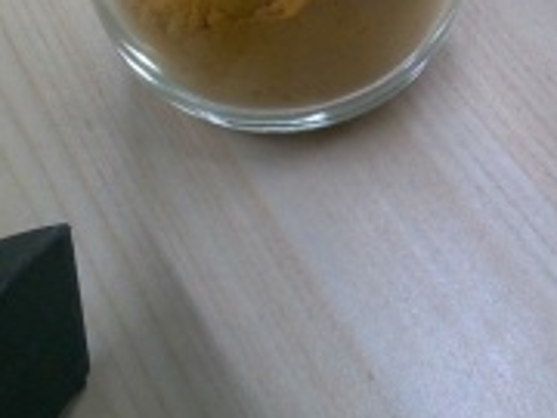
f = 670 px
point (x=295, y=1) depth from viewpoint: 10.9 cm
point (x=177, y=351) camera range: 12.4 cm
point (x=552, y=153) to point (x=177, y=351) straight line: 8.7 cm
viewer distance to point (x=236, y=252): 13.3 cm
